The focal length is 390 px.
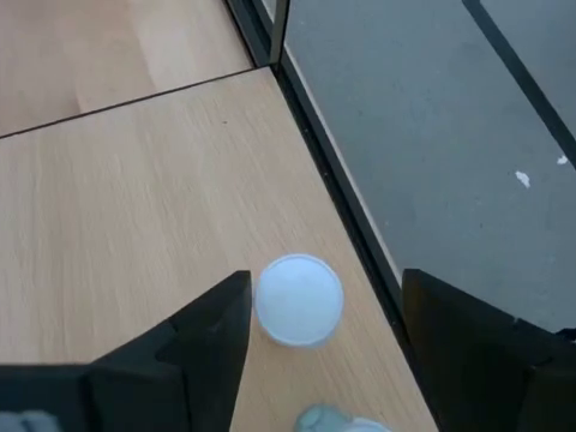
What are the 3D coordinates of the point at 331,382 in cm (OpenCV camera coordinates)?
(1.8, 6.9, 16.0)

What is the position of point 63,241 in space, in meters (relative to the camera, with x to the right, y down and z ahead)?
(-0.098, 0.011, 0.169)

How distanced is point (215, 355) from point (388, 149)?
1.19 m

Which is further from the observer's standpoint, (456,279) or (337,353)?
(456,279)

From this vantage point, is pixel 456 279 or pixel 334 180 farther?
pixel 456 279

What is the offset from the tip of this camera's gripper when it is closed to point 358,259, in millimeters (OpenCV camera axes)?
(21, 1, 69)

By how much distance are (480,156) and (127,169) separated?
1.26 metres

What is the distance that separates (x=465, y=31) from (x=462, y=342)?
1.61 metres

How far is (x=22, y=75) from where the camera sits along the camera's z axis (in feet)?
0.80

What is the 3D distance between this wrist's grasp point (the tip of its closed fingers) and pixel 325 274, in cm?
0.5

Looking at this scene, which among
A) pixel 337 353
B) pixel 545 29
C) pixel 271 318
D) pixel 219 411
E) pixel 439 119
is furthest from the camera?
pixel 545 29

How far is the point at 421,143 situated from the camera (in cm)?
121.3

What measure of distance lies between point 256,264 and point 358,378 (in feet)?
0.21

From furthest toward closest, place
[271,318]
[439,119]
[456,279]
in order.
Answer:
[439,119] > [456,279] > [271,318]

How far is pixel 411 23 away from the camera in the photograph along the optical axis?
4.521ft

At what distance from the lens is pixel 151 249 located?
0.17 m

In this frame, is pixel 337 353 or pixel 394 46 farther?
pixel 394 46

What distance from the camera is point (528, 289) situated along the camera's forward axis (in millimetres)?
1090

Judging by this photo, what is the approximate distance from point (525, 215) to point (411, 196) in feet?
1.19

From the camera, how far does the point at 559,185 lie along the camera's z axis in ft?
4.02

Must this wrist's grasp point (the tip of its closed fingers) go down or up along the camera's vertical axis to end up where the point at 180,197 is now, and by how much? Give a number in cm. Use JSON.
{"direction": "up", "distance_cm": 2.8}

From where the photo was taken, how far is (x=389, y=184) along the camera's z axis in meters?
1.15

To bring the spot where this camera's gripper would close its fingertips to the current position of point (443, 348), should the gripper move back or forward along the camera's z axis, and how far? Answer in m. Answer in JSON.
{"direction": "back", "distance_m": 0.027}

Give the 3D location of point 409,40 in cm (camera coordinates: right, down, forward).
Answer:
(42.3, -61.1, 135.2)

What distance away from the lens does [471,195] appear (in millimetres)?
1173

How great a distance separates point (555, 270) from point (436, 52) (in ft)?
2.64

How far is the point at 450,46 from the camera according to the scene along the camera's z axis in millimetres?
1364
